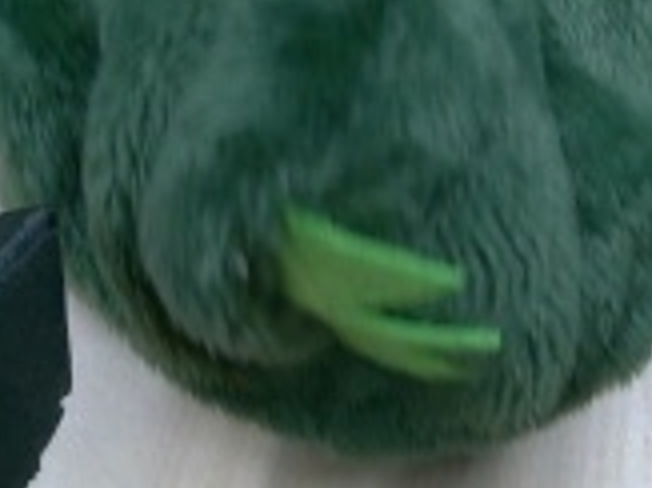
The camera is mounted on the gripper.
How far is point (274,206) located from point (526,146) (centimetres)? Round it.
3 centimetres.
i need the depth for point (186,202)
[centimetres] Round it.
10 centimetres.
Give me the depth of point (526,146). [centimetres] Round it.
10 centimetres.
